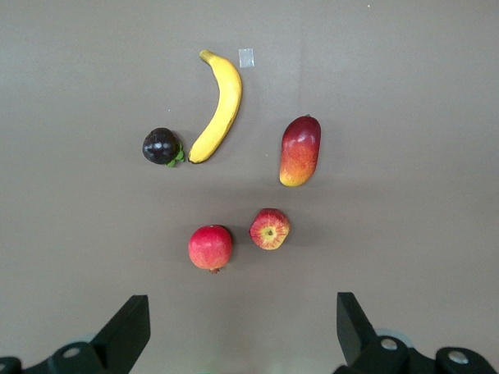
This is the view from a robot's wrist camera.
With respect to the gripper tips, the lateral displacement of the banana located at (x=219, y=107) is 66 millimetres left.
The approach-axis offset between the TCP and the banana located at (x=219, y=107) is 379 millimetres.
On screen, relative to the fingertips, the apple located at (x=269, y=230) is higher.
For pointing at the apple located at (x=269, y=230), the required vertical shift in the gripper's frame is down.
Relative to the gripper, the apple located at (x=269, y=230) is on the right.
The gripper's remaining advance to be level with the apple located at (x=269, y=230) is 373 millimetres.
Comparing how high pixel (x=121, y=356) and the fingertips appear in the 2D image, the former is lower.
